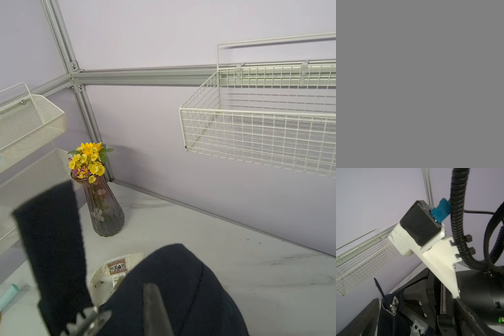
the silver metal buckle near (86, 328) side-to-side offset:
2 cm to the left
